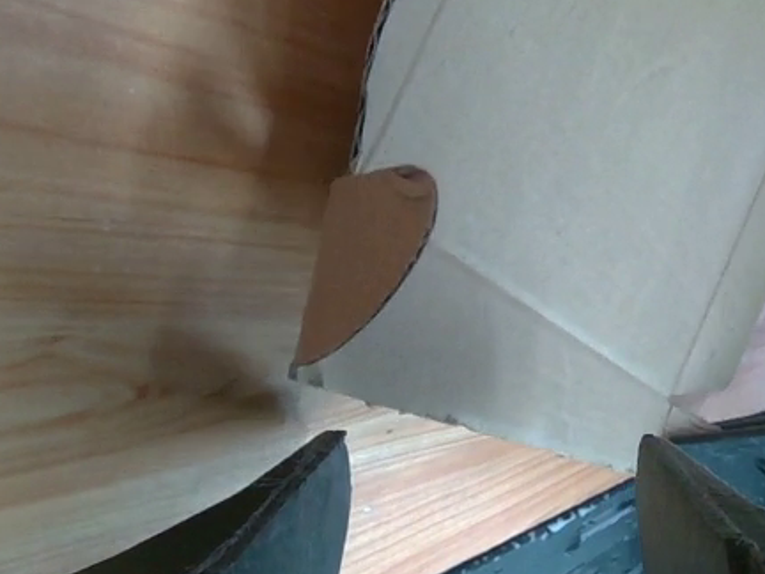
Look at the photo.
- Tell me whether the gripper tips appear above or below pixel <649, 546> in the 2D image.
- above
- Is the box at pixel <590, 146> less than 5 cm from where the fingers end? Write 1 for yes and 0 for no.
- 0
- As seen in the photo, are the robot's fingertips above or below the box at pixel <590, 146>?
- below
